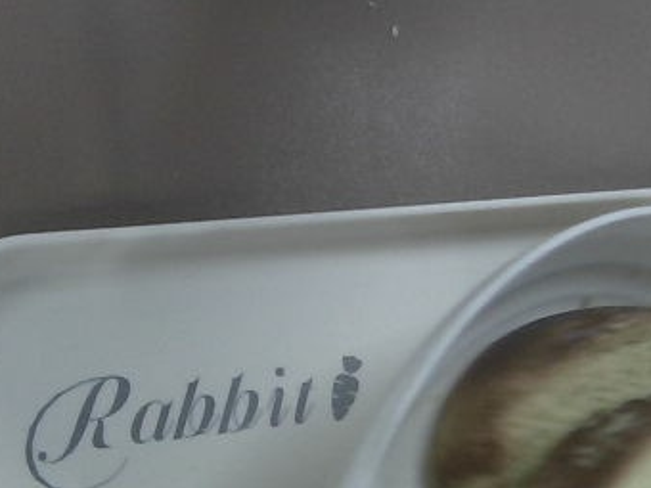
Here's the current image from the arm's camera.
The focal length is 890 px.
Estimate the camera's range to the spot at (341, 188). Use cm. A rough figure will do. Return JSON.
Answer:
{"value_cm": 25}
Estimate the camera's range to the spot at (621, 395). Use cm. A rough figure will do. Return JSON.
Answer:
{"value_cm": 18}
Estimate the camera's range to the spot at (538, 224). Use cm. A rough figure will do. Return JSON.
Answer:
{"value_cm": 26}
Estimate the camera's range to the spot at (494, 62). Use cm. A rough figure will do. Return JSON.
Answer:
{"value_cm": 27}
